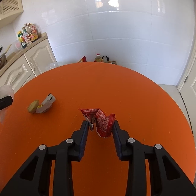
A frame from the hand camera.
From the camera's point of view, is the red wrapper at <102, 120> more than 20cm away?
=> nope
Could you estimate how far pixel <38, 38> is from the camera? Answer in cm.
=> 77cm
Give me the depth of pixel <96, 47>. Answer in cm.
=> 93cm
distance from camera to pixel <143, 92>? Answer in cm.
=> 18cm
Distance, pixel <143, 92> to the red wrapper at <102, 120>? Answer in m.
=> 0.12m
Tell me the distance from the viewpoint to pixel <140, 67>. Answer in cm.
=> 102cm
